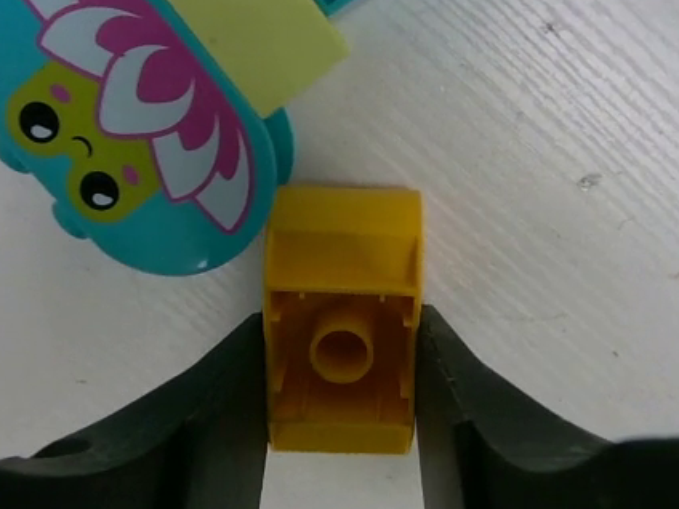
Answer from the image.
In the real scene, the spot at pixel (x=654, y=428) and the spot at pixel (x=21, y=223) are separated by 6.4 inches, point to point.
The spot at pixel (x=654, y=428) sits 6.2 inches from the camera.
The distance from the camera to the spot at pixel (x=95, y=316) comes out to 6.1 inches.
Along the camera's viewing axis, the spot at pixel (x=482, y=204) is 5.6 inches out.
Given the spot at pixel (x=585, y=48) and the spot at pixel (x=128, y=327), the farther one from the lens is the spot at pixel (x=128, y=327).
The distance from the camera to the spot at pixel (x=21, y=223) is 5.8 inches.
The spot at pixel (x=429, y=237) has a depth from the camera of 5.7 inches.
